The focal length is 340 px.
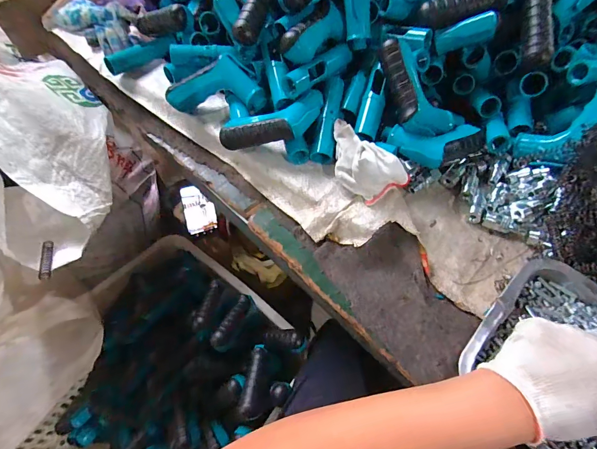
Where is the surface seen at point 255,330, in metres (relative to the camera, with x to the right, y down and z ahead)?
(-0.078, 0.190, 0.621)

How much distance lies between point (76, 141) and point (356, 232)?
0.404 meters

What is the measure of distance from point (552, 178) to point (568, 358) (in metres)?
0.258

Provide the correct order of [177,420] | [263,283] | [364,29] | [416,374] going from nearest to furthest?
1. [416,374]
2. [364,29]
3. [177,420]
4. [263,283]

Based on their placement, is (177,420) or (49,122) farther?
(177,420)

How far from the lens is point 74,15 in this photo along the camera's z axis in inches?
24.43

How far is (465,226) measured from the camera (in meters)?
0.455

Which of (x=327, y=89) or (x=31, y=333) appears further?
(x=31, y=333)

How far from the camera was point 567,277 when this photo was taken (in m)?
0.376

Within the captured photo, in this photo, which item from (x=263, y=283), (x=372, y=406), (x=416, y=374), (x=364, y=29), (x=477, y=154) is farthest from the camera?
(x=263, y=283)

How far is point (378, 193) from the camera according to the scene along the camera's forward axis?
1.387 ft

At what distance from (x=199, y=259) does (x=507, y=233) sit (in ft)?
1.818

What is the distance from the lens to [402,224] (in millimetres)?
414

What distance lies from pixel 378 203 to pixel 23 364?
0.655 m

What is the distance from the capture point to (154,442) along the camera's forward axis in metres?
0.634

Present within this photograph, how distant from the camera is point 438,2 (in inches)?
17.63

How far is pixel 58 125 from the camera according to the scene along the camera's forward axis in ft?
1.567

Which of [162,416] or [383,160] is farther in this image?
[162,416]

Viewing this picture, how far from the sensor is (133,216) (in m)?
0.696

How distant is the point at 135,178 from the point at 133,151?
5.4 centimetres

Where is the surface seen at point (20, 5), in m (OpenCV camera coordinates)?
(-0.488, -0.384, 0.608)

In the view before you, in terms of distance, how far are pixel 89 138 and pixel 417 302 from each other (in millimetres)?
491

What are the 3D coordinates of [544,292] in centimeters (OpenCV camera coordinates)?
(27.5, 7.5, 38.1)
